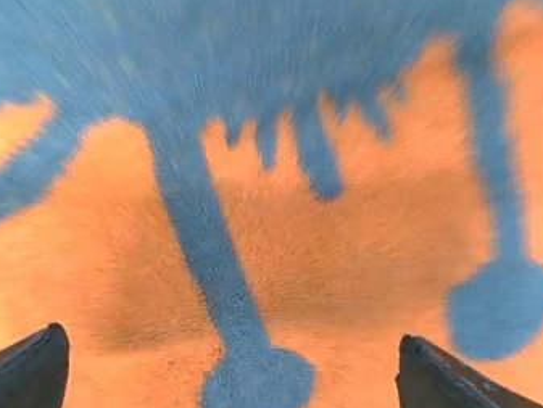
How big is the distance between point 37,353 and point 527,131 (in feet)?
0.492

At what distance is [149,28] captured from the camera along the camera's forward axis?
16.6 cm

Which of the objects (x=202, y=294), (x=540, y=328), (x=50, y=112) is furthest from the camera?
(x=540, y=328)

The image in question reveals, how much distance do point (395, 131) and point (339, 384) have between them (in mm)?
84

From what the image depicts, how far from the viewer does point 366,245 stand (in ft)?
0.630

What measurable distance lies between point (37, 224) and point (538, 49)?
0.150 m

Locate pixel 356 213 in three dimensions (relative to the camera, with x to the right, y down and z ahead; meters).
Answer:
(0.025, 0.003, 0.188)

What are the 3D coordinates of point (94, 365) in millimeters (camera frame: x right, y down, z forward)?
(-54, 49, 187)

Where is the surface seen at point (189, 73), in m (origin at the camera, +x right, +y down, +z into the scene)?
(-0.022, -0.034, 0.171)

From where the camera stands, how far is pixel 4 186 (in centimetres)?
17.0

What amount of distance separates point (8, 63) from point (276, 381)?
0.399 feet

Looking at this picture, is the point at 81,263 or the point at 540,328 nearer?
the point at 81,263

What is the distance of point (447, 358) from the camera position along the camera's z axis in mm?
124

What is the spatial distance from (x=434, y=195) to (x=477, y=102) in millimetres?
29

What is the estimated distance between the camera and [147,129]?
173 mm

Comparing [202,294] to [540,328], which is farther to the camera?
[540,328]

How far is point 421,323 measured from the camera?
0.668 ft

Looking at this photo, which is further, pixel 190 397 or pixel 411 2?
pixel 190 397

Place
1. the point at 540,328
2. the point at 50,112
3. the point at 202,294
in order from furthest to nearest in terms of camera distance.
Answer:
the point at 540,328, the point at 202,294, the point at 50,112

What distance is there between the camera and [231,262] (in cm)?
18.7

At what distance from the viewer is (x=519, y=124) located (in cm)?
19.1

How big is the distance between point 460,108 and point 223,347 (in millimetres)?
100

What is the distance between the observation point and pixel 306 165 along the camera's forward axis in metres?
0.183
